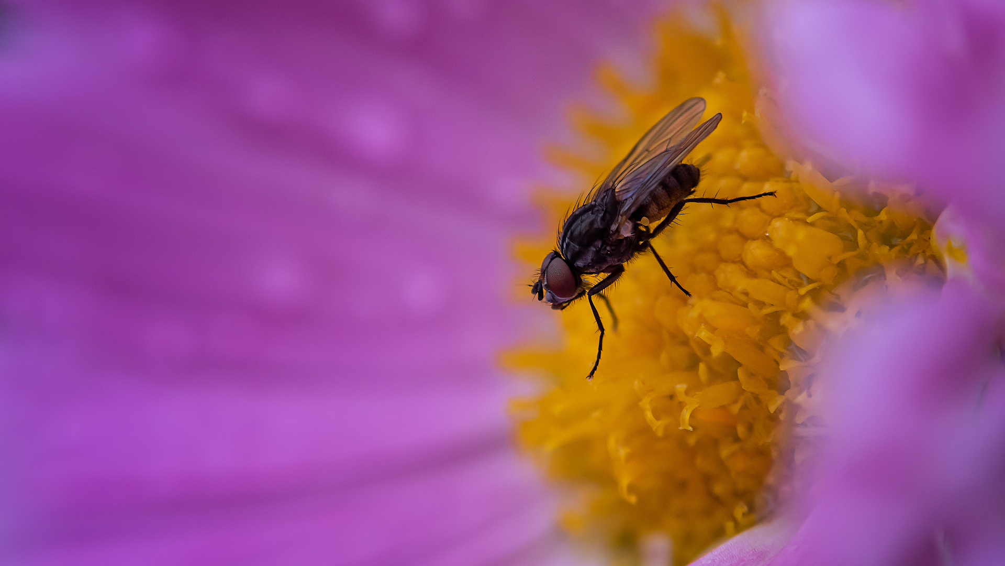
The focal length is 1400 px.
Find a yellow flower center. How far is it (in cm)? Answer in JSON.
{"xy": [717, 337], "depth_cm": 3.7}
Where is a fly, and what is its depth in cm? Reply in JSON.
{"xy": [629, 213], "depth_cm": 3.8}
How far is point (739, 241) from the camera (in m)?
0.038
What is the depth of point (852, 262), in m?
0.034
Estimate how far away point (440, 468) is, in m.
0.050
